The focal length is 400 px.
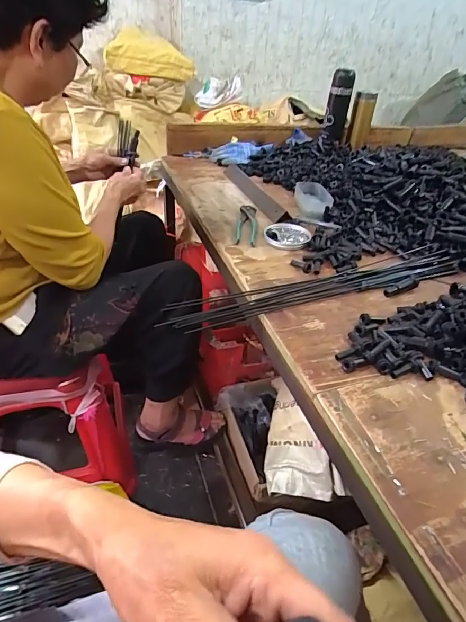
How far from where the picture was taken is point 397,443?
1.365ft

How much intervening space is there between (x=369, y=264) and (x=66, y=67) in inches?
23.68

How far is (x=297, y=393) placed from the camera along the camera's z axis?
0.51 m

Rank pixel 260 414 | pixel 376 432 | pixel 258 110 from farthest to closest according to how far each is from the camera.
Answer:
1. pixel 258 110
2. pixel 260 414
3. pixel 376 432

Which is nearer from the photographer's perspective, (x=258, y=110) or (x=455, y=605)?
(x=455, y=605)

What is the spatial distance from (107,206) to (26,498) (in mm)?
739

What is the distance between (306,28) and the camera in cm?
232.3

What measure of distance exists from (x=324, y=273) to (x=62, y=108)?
1748mm

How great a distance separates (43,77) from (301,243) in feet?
1.65

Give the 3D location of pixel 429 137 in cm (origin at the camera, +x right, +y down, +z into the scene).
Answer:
(65.0, -57.5, 131.0)

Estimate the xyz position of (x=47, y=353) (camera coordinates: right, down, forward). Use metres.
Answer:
(-0.342, 0.077, 0.728)

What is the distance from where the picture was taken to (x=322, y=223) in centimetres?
81.1

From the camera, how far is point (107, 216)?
0.86 metres

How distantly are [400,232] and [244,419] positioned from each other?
615 millimetres

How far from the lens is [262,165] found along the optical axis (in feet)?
3.45

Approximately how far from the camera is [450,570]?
0.32 metres

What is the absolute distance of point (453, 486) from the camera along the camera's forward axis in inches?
14.99

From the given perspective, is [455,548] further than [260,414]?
No

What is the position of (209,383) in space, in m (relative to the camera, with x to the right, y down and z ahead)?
(-0.067, 0.207, 1.126)

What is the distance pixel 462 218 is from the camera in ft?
2.63

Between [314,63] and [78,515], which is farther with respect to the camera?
[314,63]

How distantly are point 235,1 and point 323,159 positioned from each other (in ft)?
6.03

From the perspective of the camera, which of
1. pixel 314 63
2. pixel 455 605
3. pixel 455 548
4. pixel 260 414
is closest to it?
pixel 455 605
